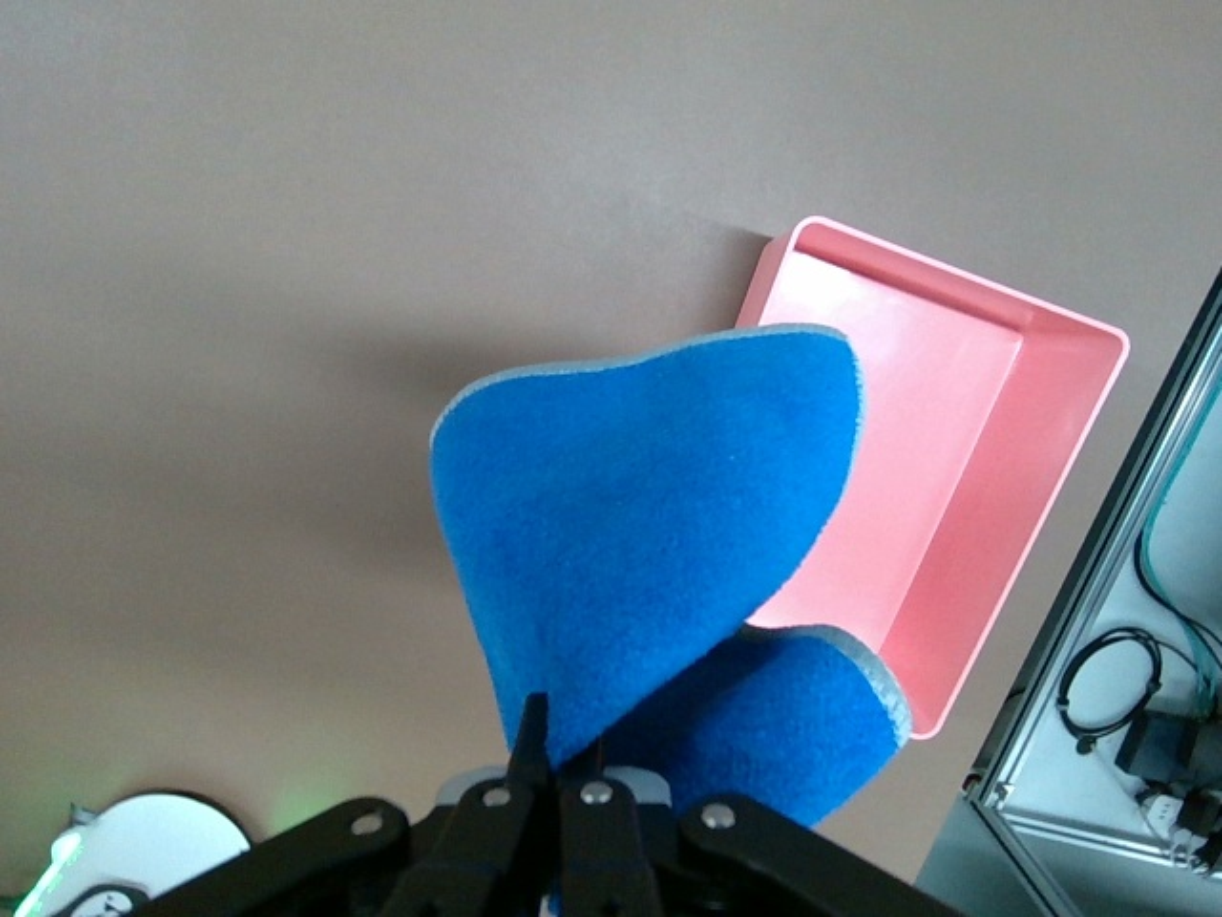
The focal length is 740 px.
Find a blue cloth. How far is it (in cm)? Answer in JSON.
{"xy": [631, 505], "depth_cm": 16.0}
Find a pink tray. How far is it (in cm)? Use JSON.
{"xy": [986, 381], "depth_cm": 58.6}
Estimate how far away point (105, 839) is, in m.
0.599
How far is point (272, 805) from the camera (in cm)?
65.8
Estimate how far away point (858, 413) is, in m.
0.182
